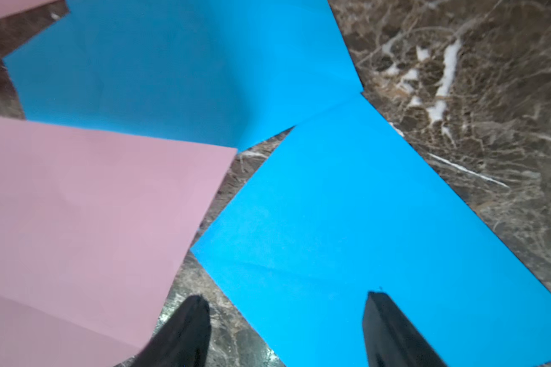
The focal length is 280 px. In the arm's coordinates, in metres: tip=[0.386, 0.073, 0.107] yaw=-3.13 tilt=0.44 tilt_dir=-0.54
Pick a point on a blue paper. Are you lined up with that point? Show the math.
Blue paper: pixel (345, 219)
Where the gripper would land: (344, 195)
Offset right in the image ≈ 0.002 m
Offset up in the image ≈ -0.016 m
Image right, in the arm's axes = (cos(yaw), sin(yaw)) = (cos(-3.13), sin(-3.13)) = (-1.000, -0.012)
Image up, in the arm's axes = (-sin(yaw), cos(yaw)) = (0.012, -1.000)
Move = offset right · image right + offset up · image up = 0.002 · (-1.000, -0.012) + (-0.016) · (0.012, -1.000) = (-0.002, 0.016) m
Target = tip + move = (0.386, 0.073) + (-0.002, 0.016) = (0.384, 0.089) m
Length of the move = √((-0.002)² + 0.016²) = 0.016 m
Lined up (within 0.02 m)? 0.016 < 0.02, so yes
